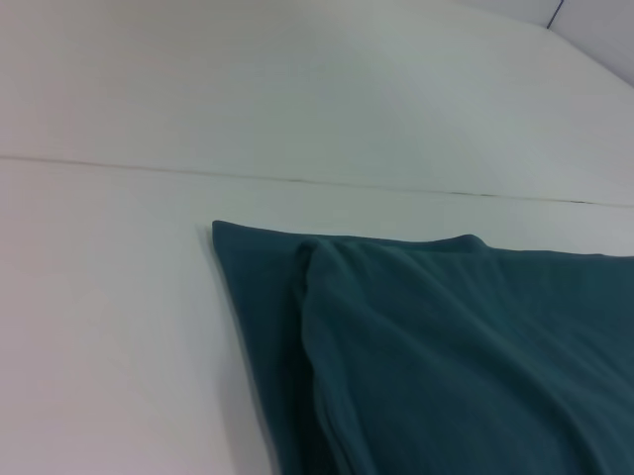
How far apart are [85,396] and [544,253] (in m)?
0.340

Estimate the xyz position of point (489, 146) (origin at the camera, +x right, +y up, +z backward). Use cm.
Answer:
(17.4, 9.2, -58.6)

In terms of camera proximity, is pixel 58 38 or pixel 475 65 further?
pixel 475 65

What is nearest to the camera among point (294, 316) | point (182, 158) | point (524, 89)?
point (294, 316)

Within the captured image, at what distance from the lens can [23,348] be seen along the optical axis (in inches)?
9.54

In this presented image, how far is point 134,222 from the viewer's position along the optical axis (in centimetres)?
32.5

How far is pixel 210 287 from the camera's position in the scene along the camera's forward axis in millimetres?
305

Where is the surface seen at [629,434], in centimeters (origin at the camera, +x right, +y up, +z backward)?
(15.6, -9.5, -29.8)

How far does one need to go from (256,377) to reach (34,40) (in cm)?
33.1

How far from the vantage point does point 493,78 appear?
78.0cm

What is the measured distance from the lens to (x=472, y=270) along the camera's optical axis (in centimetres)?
38.7

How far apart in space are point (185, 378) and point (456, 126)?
43.5 cm

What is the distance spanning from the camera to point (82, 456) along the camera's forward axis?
216 millimetres

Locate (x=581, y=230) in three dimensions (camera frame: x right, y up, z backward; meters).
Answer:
(0.225, 0.010, -0.507)

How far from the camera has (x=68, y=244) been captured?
0.296 metres

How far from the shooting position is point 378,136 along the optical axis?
1.711 ft

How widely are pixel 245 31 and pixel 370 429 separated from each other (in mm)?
469

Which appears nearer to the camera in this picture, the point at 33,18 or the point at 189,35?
the point at 33,18

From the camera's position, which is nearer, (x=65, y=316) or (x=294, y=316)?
(x=65, y=316)

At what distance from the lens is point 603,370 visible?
1.170ft

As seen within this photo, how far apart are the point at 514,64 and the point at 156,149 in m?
0.652

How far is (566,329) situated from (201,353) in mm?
235

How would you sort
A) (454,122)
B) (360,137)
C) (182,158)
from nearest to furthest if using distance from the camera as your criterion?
(182,158), (360,137), (454,122)
